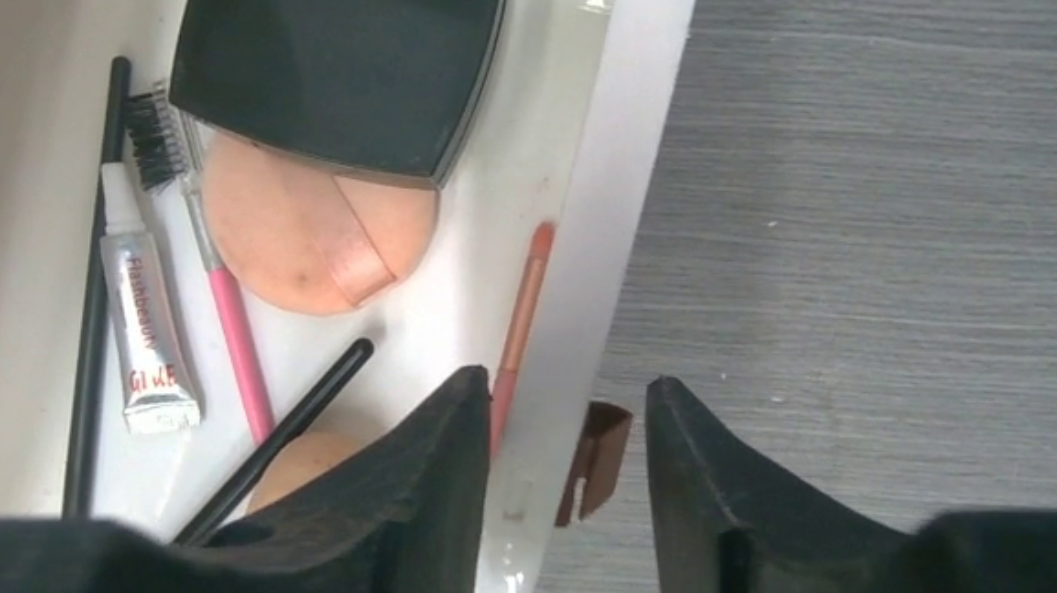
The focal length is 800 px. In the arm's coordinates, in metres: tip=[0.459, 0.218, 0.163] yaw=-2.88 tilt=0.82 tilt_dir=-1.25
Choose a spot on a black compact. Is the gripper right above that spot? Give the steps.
Black compact: pixel (345, 10)
Where the gripper would land: (564, 391)
Gap right in the picture ≈ -0.052 m
Gap up in the picture ≈ 0.081 m
Picture right, in the arm's axes = (cos(yaw), sin(yaw)) = (cos(-2.88), sin(-2.88)) = (-0.966, -0.259)
Picture up, in the arm's axes = (-sin(yaw), cos(yaw)) = (0.259, -0.966)
Move = gap right · picture right + gap up · picture up = -0.052 · (-0.966, -0.259) + 0.081 · (0.259, -0.966) = (0.071, -0.065) m
Goal = tip + move = (0.459, 0.218) + (0.071, -0.065) = (0.530, 0.153) m
Length of the move = √(0.071² + (-0.065)²) = 0.096 m
Lined up (within 0.02 m)? 0.096 ≥ 0.02, so no
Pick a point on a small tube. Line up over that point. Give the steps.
Small tube: pixel (154, 376)
Where the gripper would land: (564, 391)
Gap right in the picture ≈ -0.111 m
Gap up in the picture ≈ -0.005 m
Picture right, in the arm's axes = (cos(yaw), sin(yaw)) = (cos(-2.88), sin(-2.88)) = (-0.966, -0.259)
Picture up, in the arm's axes = (-sin(yaw), cos(yaw)) = (0.259, -0.966)
Move = gap right · picture right + gap up · picture up = -0.111 · (-0.966, -0.259) + (-0.005) · (0.259, -0.966) = (0.106, 0.034) m
Goal = tip + move = (0.459, 0.218) + (0.106, 0.034) = (0.565, 0.252) m
Length of the move = √(0.106² + 0.034²) = 0.111 m
Lined up before the move (within 0.02 m)? 0.111 ≥ 0.02, so no
